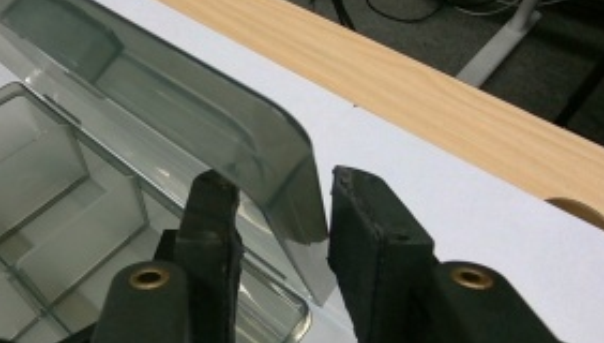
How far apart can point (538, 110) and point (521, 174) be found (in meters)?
1.182

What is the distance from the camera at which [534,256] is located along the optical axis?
25.3cm

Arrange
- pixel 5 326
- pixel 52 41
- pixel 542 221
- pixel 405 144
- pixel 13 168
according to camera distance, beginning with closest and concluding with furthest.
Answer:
pixel 52 41
pixel 5 326
pixel 13 168
pixel 542 221
pixel 405 144

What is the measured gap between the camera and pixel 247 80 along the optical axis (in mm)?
316

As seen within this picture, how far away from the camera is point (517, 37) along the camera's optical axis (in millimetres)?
1531

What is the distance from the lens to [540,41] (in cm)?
157.9

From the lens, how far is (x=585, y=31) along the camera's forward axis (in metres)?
1.643

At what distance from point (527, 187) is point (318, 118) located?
0.141 m

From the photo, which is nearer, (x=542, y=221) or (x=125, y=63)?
(x=125, y=63)

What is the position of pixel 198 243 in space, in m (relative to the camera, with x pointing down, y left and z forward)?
(0.011, 0.016, 0.070)

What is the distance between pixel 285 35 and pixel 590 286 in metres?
0.271

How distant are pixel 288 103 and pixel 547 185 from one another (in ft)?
0.571

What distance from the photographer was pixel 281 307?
18.8 cm

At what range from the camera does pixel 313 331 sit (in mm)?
212

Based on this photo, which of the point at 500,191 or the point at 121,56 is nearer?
the point at 121,56

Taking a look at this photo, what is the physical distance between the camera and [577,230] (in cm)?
26.6

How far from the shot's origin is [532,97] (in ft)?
4.620

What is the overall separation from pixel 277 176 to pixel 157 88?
0.024 metres

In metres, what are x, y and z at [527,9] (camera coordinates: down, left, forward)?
(-0.489, -0.675, 1.500)

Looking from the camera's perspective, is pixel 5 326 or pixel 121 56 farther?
pixel 5 326

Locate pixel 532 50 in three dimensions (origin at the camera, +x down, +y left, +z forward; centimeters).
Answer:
(-37.7, -71.0, 154.8)

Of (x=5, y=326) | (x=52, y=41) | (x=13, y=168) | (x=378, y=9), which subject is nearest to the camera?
(x=52, y=41)
